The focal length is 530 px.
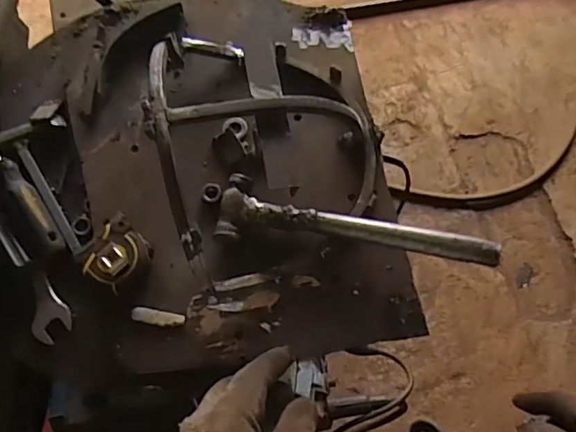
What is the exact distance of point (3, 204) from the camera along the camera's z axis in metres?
0.489

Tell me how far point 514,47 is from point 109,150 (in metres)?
1.310

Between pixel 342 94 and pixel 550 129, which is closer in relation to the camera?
pixel 342 94

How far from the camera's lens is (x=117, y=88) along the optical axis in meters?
0.528

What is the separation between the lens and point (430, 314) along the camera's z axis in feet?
4.295

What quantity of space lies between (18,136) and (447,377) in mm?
1074

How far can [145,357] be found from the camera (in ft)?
1.472

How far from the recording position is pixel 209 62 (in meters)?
0.539

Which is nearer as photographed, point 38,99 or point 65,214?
point 65,214

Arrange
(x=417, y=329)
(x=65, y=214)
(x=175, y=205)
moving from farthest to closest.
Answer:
(x=65, y=214) > (x=417, y=329) > (x=175, y=205)

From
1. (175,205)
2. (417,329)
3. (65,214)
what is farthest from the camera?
(65,214)

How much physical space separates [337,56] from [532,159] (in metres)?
1.050

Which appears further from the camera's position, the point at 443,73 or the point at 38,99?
the point at 443,73

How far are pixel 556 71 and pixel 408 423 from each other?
3.252 ft

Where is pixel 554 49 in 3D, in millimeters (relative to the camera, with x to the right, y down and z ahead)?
(707, -443, 1478)

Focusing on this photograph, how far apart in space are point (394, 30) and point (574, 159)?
22.81 inches

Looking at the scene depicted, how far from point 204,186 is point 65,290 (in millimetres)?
161

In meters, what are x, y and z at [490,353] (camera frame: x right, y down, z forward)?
(0.469, 0.321, 1.272)

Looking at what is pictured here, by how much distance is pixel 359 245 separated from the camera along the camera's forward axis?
0.474 metres

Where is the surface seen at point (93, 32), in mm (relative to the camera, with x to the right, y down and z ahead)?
(-206, -194, 554)

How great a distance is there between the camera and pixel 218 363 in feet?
1.477

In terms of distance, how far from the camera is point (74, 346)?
18.72 inches

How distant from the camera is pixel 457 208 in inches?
54.89
